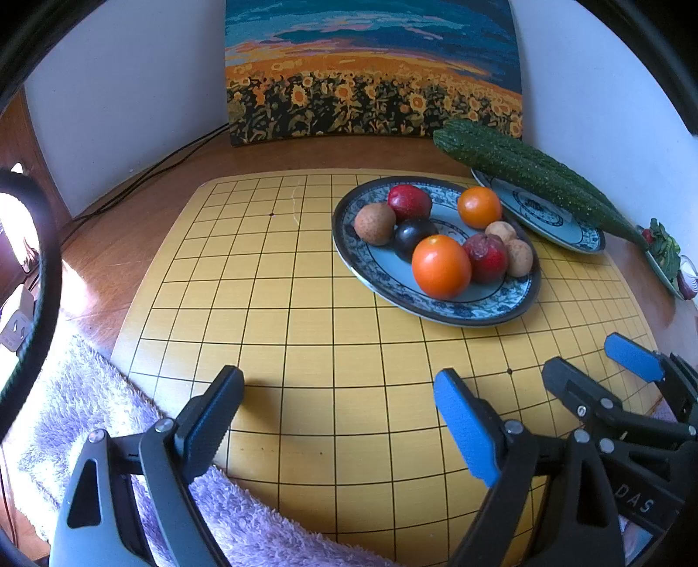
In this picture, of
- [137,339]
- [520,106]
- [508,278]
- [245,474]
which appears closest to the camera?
[245,474]

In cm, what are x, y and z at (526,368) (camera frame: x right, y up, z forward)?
(10.8, -4.0, 12.0)

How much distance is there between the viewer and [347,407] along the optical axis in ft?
0.37

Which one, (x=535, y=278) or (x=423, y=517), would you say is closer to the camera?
(x=423, y=517)

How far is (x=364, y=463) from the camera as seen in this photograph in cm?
9.7

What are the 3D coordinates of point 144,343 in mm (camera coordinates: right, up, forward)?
(-117, -28, 130)

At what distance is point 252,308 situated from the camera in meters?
0.15

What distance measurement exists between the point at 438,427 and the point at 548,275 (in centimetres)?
15.6

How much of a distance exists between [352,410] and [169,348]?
0.349 ft

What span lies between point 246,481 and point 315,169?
27.6 cm

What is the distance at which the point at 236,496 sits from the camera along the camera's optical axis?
80 mm

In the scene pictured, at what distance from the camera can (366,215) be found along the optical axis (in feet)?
0.51

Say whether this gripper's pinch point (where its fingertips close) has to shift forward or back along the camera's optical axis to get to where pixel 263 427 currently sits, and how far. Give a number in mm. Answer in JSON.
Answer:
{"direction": "back", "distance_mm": 24}

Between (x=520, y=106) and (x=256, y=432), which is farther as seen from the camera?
(x=520, y=106)

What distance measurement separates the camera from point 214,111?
331 millimetres

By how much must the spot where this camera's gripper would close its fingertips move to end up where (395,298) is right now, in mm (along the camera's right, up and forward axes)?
(30, 34, 1)

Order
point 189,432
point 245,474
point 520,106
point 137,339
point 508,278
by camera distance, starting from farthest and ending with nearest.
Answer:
point 520,106
point 508,278
point 137,339
point 245,474
point 189,432

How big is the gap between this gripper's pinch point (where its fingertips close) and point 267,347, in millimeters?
36

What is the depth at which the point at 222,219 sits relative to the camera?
20.1 cm

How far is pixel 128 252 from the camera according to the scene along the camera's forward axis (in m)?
0.19

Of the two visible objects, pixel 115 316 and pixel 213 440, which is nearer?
pixel 213 440

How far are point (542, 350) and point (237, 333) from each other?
7.12 inches

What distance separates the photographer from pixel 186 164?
30.6 centimetres

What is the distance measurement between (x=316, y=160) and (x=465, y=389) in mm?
279

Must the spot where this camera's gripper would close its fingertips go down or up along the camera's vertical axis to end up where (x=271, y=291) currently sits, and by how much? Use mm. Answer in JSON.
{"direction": "up", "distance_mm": 38}

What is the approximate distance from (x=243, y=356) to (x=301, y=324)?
1.38 inches

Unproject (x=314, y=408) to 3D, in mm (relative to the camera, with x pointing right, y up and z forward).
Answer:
(-10, -50, 112)
